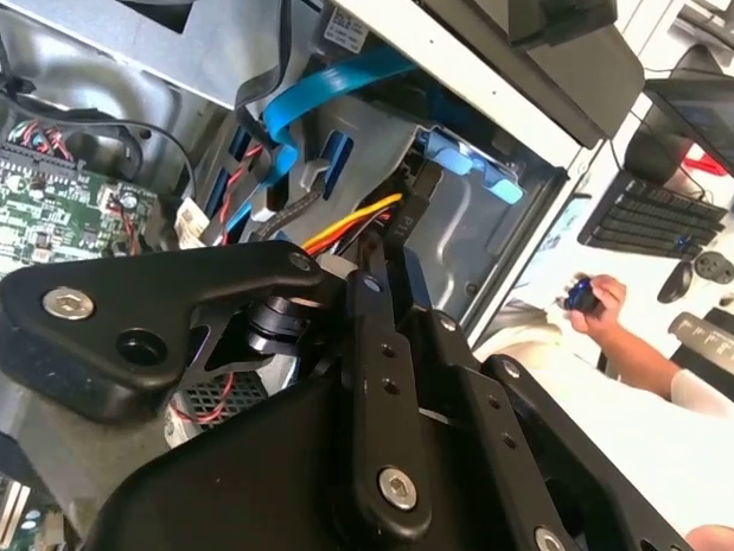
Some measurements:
camera to the surface at (640, 252) distance pls
I need it in cm. Digits only.

85.1

What's the camera depth reading for the surface at (83, 39), in cm? Digits only.

13.5

Estimate the camera's range to the surface at (432, 537). I need it in cm. Digits only.

6.5

As seen in the photo, which lies farther from the camera: the surface at (732, 348) or the surface at (101, 361)?

surface at (732, 348)

